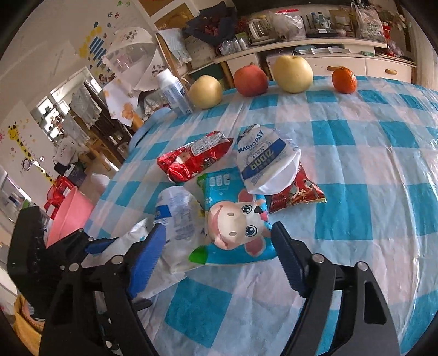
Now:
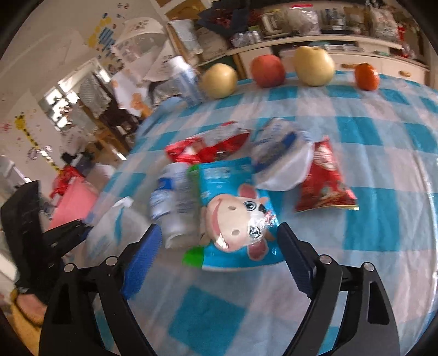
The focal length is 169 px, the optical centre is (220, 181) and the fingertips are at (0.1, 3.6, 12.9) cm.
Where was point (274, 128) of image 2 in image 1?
[256, 136]
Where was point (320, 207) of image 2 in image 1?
[292, 205]
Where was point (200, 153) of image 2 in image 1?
[188, 162]
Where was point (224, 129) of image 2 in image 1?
[209, 139]
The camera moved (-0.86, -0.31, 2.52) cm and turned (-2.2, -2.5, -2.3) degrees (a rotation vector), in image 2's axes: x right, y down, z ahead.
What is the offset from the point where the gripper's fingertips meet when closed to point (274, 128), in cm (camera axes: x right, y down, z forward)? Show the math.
Match in image 1: (256, 136)
Lens distortion: too large to triangulate
Estimated depth ≈ 14.5 cm
Right of the camera ≈ 5.0 cm
Down from the camera ≈ -4.9 cm
Offset = (right, down, depth) - fingertips = (5.0, -4.9, 14.5) - (0.1, 3.6, 12.9) = (4.9, -8.5, 1.6) cm
Is that point where the fingertips would close? no
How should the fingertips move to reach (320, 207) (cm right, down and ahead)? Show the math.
Match in image 1: (292, 205)
Lens distortion: too large to triangulate
Estimated depth ≈ 11.2 cm
Right of the camera ≈ 7.7 cm
Down from the camera ≈ 2.0 cm
Offset = (right, down, depth) - fingertips = (7.7, 2.0, 11.2) - (0.1, 3.6, 12.9) = (7.6, -1.6, -1.7) cm
Is that point where the fingertips would close? no
